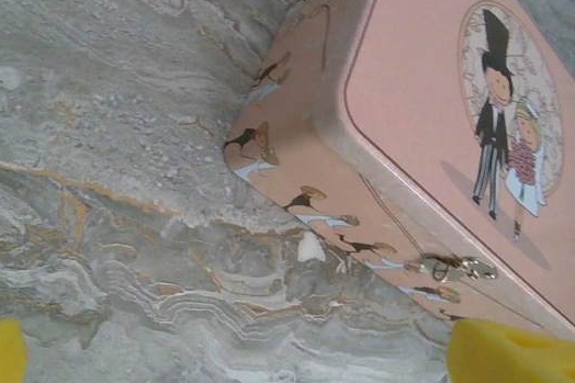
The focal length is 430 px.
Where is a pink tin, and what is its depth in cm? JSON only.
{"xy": [405, 121], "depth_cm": 18.1}
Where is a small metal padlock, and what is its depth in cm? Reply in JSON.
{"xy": [444, 269], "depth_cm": 22.1}
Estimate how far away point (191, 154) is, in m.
0.220
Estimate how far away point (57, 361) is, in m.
0.170
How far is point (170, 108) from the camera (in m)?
0.218
